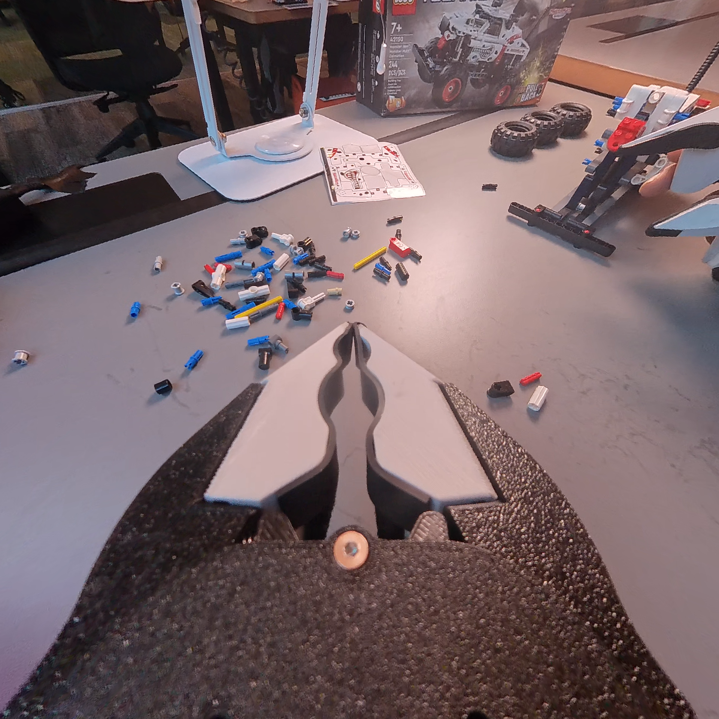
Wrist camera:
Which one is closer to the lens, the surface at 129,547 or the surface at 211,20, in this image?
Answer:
surface at 129,547
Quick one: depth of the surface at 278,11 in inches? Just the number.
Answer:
47.0
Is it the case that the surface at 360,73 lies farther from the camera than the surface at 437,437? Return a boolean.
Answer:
true
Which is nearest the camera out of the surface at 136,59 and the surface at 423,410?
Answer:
surface at 423,410
